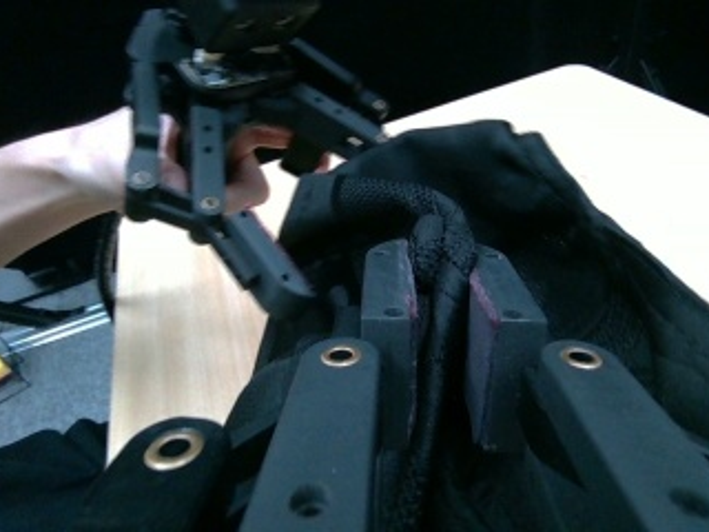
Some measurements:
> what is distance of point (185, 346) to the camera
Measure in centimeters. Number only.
37.6
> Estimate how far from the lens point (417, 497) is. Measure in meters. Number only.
0.084
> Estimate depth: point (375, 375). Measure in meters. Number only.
0.068
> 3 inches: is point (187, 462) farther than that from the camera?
No.
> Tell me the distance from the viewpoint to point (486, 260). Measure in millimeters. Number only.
99
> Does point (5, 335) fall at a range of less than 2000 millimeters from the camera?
Yes.
